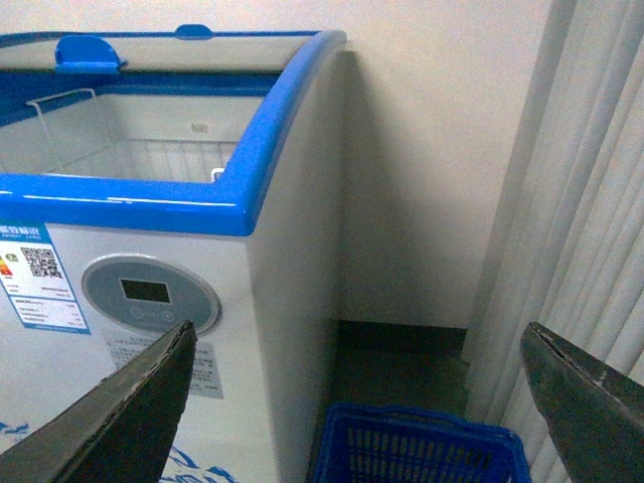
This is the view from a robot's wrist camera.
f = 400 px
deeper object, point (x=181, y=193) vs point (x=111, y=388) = Point (x=181, y=193)
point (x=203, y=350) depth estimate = 36 cm
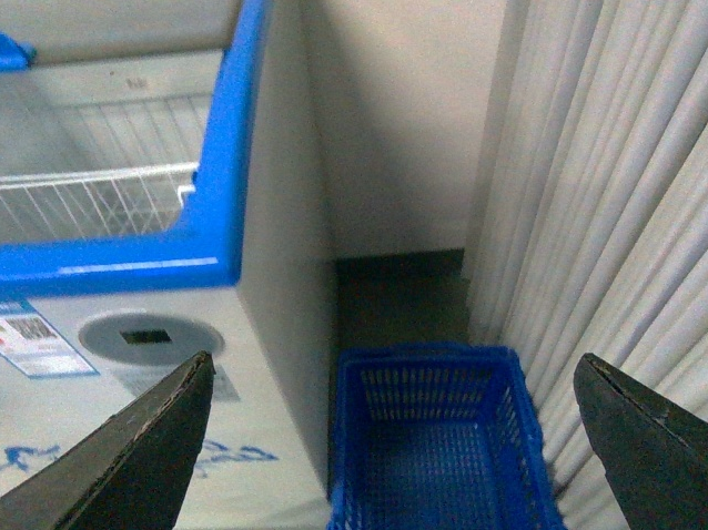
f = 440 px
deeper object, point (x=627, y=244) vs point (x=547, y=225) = Point (x=547, y=225)
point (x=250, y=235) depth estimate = 36 cm
